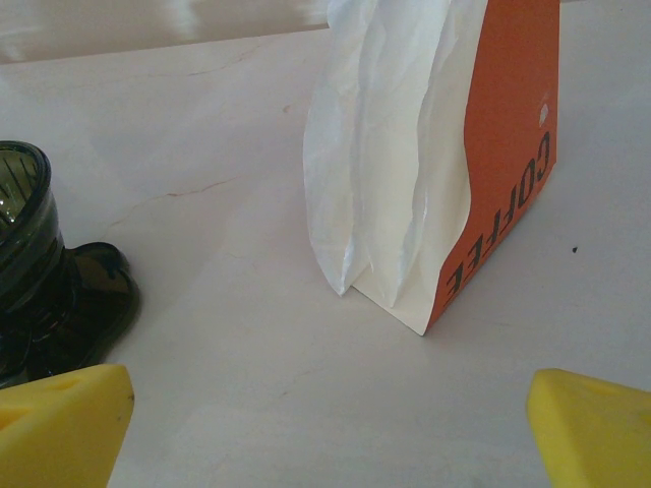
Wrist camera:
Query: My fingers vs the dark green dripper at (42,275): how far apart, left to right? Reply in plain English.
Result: It's 121 millimeters left.
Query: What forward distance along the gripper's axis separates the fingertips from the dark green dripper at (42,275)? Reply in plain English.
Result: Around 74 millimeters to go.
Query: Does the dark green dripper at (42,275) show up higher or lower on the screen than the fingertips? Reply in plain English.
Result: The dark green dripper at (42,275) is higher in the picture.
